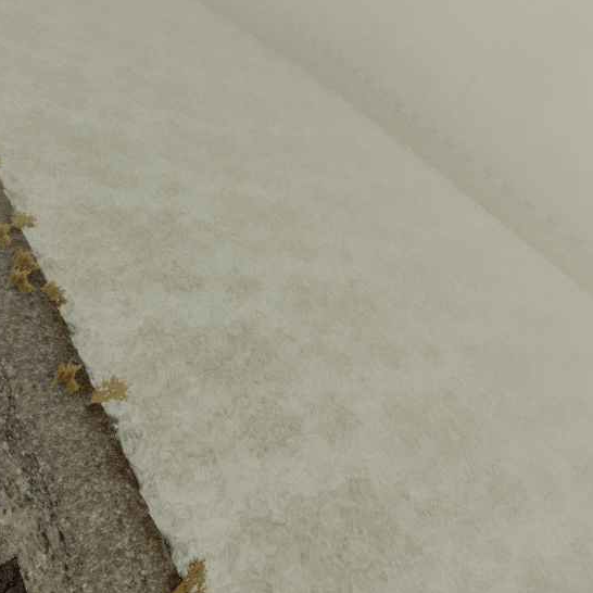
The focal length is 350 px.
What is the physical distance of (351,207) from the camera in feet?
59.5

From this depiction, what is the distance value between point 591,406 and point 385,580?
12.7 meters

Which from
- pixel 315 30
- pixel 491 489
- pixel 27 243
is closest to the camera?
pixel 27 243

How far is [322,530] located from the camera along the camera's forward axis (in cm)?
799

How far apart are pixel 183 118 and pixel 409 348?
614 inches

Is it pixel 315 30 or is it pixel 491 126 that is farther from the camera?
pixel 491 126

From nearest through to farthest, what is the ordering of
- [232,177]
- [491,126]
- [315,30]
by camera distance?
[232,177]
[315,30]
[491,126]

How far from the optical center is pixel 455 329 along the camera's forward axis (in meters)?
14.7

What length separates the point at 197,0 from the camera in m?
31.5

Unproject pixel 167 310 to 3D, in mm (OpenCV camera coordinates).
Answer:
(-3745, 393, 10171)

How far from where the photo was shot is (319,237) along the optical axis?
50.8 ft

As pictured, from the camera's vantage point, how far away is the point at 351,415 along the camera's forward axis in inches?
402

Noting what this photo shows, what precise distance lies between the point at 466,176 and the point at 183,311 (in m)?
24.1

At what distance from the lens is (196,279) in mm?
11294

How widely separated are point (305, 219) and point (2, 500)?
43.9ft

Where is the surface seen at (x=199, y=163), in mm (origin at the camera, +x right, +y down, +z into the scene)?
(-4381, -6002, 15654)

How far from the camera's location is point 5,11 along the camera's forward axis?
57.7 ft

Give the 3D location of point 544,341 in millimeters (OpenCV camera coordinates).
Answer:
(11995, 2176, 16676)

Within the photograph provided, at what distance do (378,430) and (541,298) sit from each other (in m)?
15.4

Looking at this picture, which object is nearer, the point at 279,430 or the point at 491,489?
the point at 279,430

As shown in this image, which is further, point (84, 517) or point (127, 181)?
point (127, 181)

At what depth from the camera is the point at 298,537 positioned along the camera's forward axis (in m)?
7.72
